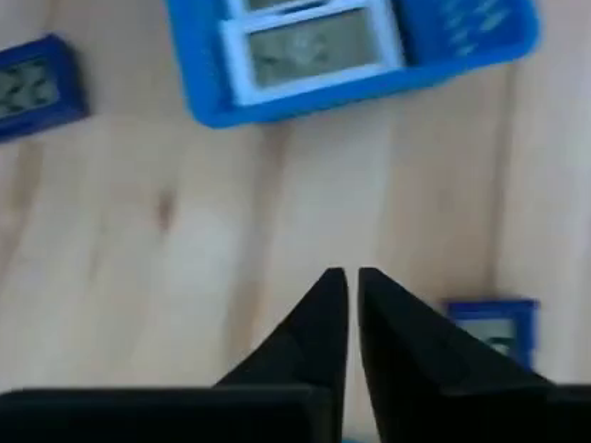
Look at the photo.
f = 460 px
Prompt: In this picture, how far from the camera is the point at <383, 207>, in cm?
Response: 20.3 centimetres

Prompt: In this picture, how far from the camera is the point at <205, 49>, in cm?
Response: 16.7 centimetres

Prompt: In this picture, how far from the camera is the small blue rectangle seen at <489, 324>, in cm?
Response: 18.1 centimetres

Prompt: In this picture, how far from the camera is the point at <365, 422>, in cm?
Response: 20.0 centimetres

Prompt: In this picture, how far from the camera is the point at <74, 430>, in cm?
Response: 3.5 centimetres

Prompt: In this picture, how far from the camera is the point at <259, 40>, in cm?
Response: 17.9 centimetres

